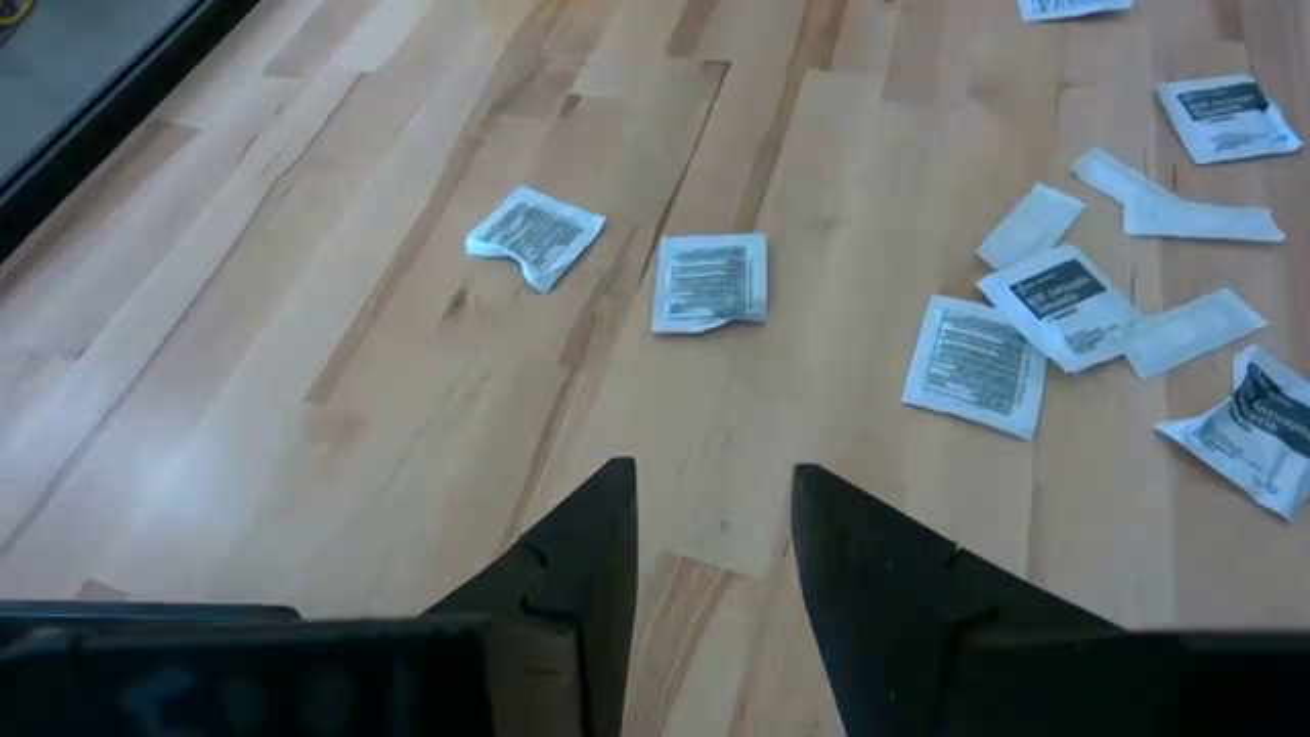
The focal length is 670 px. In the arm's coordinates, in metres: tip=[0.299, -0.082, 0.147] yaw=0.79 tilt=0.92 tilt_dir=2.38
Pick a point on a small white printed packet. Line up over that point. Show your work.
Small white printed packet: pixel (975, 379)
Spot straight below the gripper: (704, 653)
Error right in the image ~ 0.114 m
Error up in the image ~ 0.100 m
Image right, in the arm's axes = (cos(yaw), sin(yaw)) = (cos(0.79), sin(0.79)) = (0.704, 0.710)
Image up, in the arm's axes = (-sin(yaw), cos(yaw)) = (-0.710, 0.704)
Move = error right * image right + error up * image up = 0.114 * (0.704, 0.710) + 0.100 * (-0.710, 0.704) = (0.009, 0.151) m
New position = tip + move = (0.299, -0.082) + (0.009, 0.151) = (0.308, 0.069) m
Length of the move = sqrt(0.009**2 + 0.151**2) = 0.151 m
Lined up before moving (within 0.02 m)? 0.151 >= 0.02, so no
